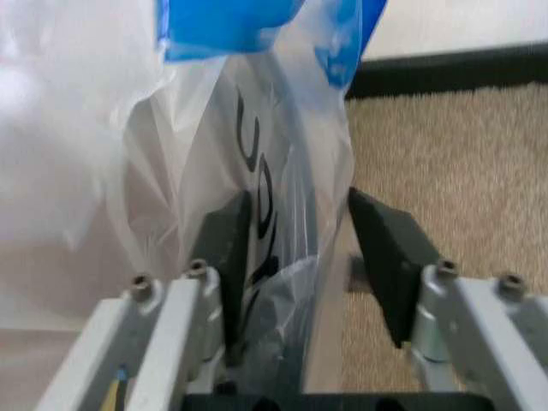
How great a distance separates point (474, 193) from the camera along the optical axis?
331 millimetres

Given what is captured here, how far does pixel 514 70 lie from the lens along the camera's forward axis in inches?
13.39

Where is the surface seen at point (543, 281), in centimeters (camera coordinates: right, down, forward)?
(28.9, 5.9, 29.2)

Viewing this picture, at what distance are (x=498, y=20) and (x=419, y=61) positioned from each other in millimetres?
80

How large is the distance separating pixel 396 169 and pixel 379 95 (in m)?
0.084

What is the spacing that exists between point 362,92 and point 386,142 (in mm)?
63

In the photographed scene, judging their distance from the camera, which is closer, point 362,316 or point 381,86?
point 362,316

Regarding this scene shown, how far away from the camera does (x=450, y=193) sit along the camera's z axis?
1.105ft

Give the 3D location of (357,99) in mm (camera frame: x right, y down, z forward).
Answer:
(123, -114, 394)

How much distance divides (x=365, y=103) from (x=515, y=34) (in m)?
0.168

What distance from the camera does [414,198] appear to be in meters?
0.344

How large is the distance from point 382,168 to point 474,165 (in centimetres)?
10.9

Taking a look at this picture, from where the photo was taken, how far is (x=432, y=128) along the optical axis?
0.363 meters

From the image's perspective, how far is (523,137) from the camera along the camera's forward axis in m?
0.338

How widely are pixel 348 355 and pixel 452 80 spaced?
292mm

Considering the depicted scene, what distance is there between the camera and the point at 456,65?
34.1 centimetres

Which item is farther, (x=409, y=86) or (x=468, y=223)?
(x=409, y=86)

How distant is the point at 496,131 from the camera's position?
1.136ft

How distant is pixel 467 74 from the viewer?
34.9 cm

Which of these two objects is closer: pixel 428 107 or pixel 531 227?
pixel 531 227

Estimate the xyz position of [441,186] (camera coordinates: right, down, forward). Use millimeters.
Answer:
(211, -19, 341)
